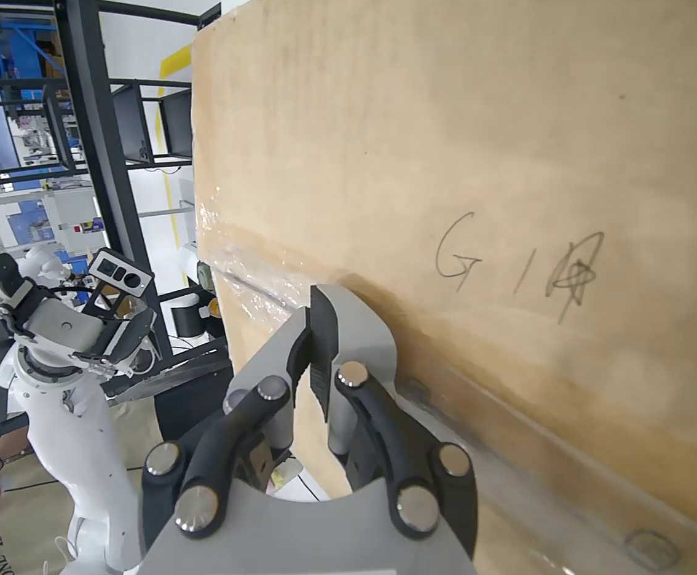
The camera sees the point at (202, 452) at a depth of 62 millimetres.
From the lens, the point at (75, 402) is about 335 millimetres away.
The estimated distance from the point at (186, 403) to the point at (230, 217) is 835 millimetres.
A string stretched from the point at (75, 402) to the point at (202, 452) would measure 429 millimetres.
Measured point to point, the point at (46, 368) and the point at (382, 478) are 385 millimetres apart.
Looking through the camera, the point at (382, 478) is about 64 millimetres away.
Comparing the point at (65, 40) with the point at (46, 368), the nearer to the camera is the point at (46, 368).
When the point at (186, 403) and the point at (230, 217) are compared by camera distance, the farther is the point at (186, 403).
